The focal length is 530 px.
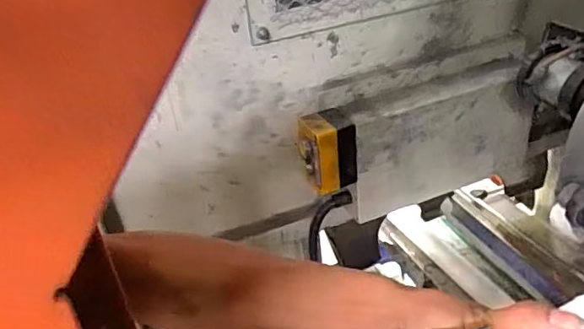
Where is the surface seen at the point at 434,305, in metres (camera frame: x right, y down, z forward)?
(0.099, 0.098, 0.368)

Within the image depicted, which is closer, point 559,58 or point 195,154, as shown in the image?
point 559,58

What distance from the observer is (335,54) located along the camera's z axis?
820 mm

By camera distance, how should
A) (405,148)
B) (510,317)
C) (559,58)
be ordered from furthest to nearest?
(405,148)
(559,58)
(510,317)

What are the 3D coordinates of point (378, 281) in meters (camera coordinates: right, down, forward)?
(0.064, 0.087, 0.394)

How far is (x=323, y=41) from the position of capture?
800 mm

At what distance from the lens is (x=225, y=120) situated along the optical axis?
0.81 metres

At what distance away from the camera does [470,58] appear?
899 millimetres

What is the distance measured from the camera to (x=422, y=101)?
0.82m

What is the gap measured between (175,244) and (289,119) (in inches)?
17.51

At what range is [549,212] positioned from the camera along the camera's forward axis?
1.16 metres

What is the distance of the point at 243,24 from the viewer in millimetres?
739

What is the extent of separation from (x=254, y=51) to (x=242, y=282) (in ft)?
1.43

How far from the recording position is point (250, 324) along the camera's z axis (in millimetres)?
412

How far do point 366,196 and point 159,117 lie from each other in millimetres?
343

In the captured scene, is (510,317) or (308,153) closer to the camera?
(510,317)

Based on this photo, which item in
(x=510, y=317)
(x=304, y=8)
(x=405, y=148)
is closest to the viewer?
(x=510, y=317)

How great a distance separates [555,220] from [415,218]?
320 millimetres

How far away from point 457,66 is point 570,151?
373 millimetres

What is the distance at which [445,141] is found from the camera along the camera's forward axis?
86.2 cm

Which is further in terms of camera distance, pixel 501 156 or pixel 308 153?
pixel 501 156

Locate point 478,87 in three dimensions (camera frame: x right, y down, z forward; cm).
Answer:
(29.7, -12.3, 84.4)

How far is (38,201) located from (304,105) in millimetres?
766
